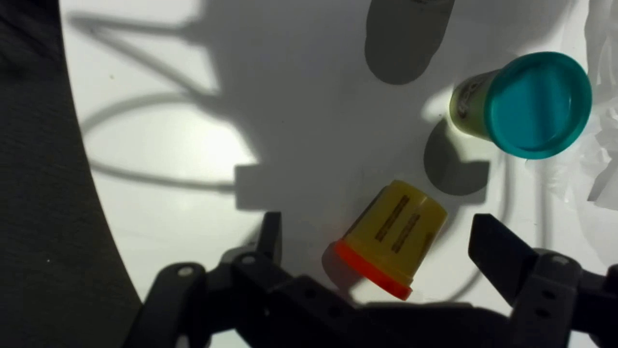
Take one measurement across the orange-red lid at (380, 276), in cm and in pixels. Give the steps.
Real size ≈ 4.5 cm
Endpoints: (335, 245), (408, 296)
Size in the image = √((408 - 335)² + (296 - 245)²) = 89 px
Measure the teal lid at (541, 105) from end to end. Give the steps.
Real size ≈ 5.1 cm
Endpoints: (485, 105), (591, 105)
Size in the image = 591 - 485 = 106 px
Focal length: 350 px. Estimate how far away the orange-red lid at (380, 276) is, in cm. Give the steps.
Depth = focal length · real size / size in the image = 350 · 4.5 / 89 = 17.7 cm
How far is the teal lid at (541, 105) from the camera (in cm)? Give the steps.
Depth = focal length · real size / size in the image = 350 · 5.1 / 106 = 16.8 cm
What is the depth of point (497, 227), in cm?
13.9
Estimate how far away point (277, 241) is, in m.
0.13
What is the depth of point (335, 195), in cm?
22.9
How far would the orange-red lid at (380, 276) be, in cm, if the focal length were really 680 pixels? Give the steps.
Depth = focal length · real size / size in the image = 680 · 4.5 / 89 = 34.4 cm
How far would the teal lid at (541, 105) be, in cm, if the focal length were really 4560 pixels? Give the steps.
Depth = focal length · real size / size in the image = 4560 · 5.1 / 106 = 219.4 cm
